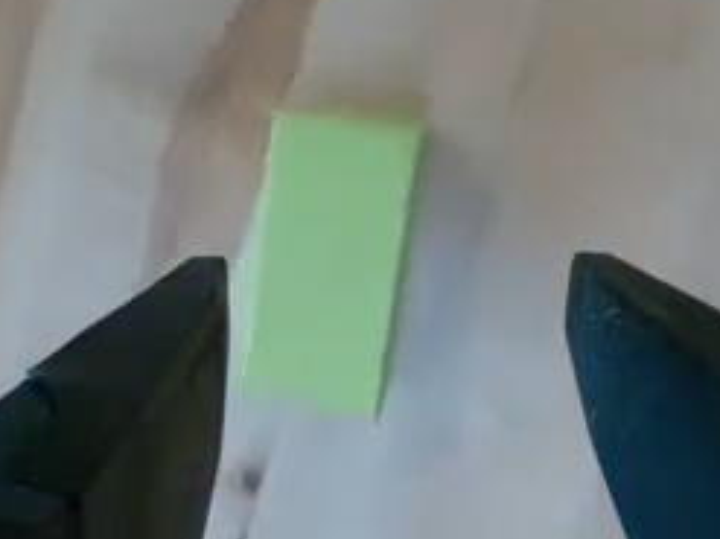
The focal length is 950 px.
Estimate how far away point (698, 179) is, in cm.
19.0
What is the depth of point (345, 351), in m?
0.206
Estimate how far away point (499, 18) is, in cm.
19.1
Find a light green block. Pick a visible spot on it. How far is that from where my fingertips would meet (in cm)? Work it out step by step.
Where the fingertips would meet: pixel (411, 304), depth ≈ 11.0 cm
Light green block: pixel (339, 254), depth ≈ 19.9 cm
Forward = object depth - fingertip depth = 19.9 - 11.0 = 8.9 cm
Right of the fingertips ≈ -0.7 cm
Down from the fingertips ≈ 0.5 cm
Straight-line distance = √(forward² + right² + down²) = √(8.9² + (-0.7)² + 0.5²) = 8.9 cm
